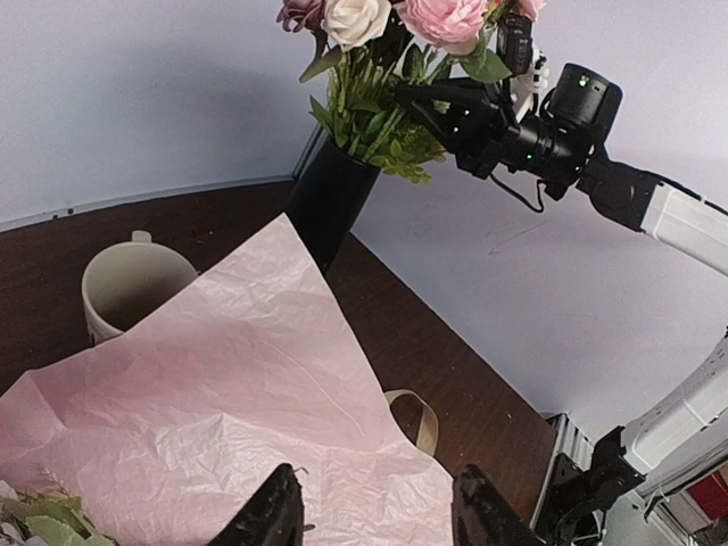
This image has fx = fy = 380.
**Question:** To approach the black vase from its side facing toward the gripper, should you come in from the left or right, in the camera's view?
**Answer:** right

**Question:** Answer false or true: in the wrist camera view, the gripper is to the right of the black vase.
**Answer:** true

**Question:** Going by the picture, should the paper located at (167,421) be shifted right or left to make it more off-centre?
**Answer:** left

